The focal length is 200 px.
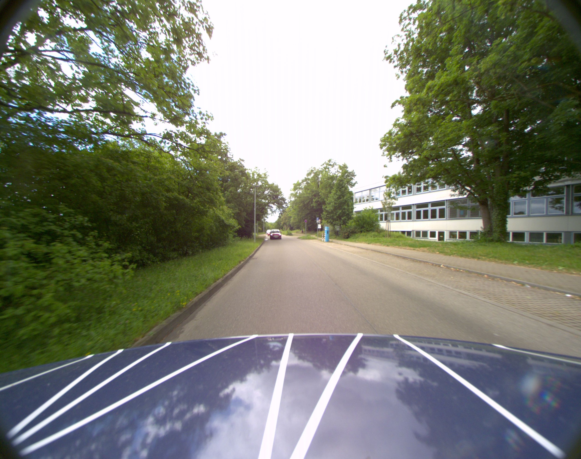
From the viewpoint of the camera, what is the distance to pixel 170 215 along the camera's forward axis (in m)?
8.28

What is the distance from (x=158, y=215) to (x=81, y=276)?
4650mm

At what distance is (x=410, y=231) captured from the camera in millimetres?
33955

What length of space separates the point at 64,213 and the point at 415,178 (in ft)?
61.6

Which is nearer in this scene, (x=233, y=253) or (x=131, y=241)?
(x=131, y=241)

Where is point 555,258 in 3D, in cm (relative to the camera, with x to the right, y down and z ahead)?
(1057, 106, 818)

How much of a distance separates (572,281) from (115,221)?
1269 cm

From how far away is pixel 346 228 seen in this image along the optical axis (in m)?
26.4

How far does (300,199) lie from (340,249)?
45.6 m

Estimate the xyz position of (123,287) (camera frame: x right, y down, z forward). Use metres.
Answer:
(-2.82, 0.93, 3.42)

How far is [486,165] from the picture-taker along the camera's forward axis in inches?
542

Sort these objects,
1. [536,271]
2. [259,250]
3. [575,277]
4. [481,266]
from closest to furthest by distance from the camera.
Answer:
1. [575,277]
2. [536,271]
3. [481,266]
4. [259,250]

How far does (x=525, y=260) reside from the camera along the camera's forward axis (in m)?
7.97

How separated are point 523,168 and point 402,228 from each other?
19.1 meters

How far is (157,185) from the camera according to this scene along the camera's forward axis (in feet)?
23.8

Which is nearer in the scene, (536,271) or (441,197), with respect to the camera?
(536,271)

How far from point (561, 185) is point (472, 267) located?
19.1 metres

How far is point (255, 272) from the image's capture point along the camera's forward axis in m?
8.38

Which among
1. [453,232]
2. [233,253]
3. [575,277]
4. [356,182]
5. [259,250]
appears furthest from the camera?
[356,182]

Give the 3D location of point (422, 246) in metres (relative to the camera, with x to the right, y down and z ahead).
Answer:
(8.88, 1.00, 13.80)

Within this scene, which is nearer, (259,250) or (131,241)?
(131,241)

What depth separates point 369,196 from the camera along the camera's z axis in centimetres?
3895

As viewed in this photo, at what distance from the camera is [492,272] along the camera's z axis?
6.81 meters
